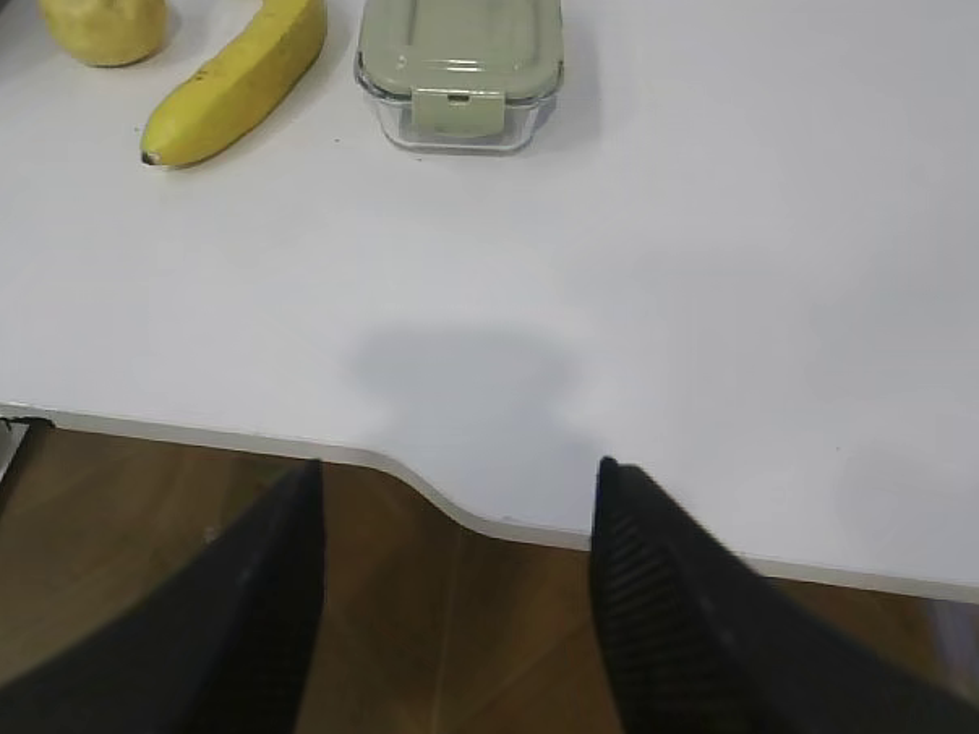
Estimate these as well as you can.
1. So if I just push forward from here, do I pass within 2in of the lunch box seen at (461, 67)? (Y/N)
Y.
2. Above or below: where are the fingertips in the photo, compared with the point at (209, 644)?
In the photo, the fingertips are above the point at (209, 644).
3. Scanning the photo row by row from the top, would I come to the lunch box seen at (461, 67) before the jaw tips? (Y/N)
Y.
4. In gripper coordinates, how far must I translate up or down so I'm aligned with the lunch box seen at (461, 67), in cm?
You'd move 3.9cm up.
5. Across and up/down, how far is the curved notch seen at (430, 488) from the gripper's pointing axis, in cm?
You'd move 0.8cm left and 11.8cm down.
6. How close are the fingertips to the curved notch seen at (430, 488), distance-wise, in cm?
It's 21.7cm.
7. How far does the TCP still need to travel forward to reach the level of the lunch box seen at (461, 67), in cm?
31.4cm forward.
